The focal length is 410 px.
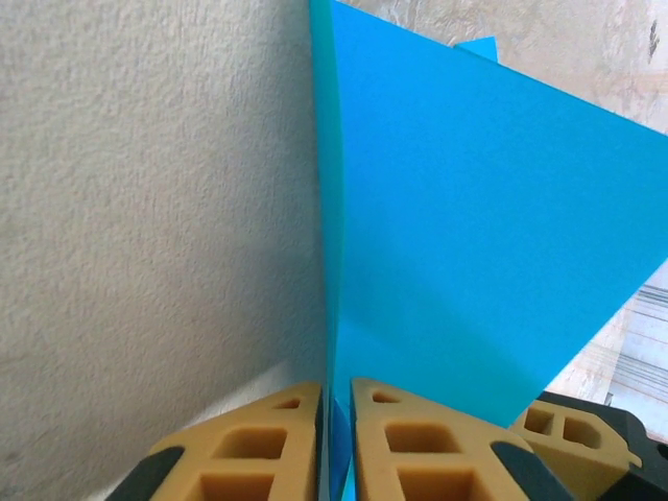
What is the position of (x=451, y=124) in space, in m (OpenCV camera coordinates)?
(0.027, -0.027, 0.089)

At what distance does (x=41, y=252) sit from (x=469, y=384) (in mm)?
95

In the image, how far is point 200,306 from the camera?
0.09 meters

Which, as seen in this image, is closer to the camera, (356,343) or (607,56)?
(356,343)

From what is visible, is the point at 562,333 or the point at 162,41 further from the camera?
the point at 562,333

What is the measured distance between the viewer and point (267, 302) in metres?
0.10

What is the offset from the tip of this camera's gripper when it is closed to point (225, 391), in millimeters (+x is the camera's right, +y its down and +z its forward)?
(-26, 0, 3)

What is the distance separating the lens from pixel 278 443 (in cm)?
7.0

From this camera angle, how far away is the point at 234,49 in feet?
0.25

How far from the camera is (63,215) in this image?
6.4 cm

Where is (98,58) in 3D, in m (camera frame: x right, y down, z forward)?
(-0.036, -0.029, 0.062)

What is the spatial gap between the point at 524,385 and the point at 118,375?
92 millimetres

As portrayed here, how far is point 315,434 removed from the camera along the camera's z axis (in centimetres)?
7.2

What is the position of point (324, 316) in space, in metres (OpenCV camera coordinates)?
(-0.002, 0.019, 0.114)

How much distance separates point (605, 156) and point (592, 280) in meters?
0.03

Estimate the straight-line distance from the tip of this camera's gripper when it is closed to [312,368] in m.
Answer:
0.02

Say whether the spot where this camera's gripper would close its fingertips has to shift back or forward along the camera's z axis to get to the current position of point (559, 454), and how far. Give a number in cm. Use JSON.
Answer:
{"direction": "forward", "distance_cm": 2.6}

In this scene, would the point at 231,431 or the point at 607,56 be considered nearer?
the point at 231,431

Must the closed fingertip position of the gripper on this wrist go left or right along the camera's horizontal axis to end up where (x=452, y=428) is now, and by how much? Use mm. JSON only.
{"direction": "right", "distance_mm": 20}

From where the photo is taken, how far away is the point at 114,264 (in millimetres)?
71

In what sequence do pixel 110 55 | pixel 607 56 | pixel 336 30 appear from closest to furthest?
1. pixel 110 55
2. pixel 336 30
3. pixel 607 56

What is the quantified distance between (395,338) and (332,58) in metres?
0.07

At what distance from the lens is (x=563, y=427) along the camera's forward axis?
0.425ft

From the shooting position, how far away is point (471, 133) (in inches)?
3.48

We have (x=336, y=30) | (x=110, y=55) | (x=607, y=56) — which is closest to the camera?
(x=110, y=55)

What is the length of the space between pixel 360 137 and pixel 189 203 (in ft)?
0.13

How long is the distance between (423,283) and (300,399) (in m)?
0.04
